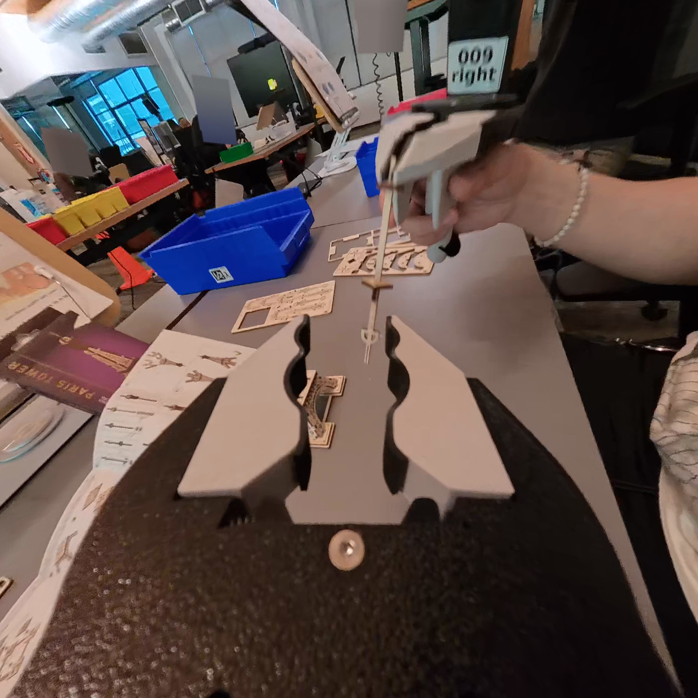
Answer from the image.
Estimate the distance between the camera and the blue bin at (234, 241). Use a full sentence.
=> Measured from the camera, the blue bin at (234, 241) is 20.0 inches away.
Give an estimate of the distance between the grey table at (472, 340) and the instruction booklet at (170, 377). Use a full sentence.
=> Measured point to point, the grey table at (472, 340) and the instruction booklet at (170, 377) are 13.4 inches apart.
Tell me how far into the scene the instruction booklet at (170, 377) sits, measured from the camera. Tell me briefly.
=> The instruction booklet at (170, 377) sits 13.1 inches from the camera.
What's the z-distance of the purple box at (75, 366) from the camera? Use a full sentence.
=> The estimated depth of the purple box at (75, 366) from the camera is 12.5 inches.
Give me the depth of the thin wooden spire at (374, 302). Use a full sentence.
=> The estimated depth of the thin wooden spire at (374, 302) from the camera is 6.5 inches.
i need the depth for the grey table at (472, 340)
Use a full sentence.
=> The distance from the camera to the grey table at (472, 340) is 12.5 inches.
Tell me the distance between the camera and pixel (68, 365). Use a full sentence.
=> The estimated depth of pixel (68, 365) from the camera is 12.4 inches.
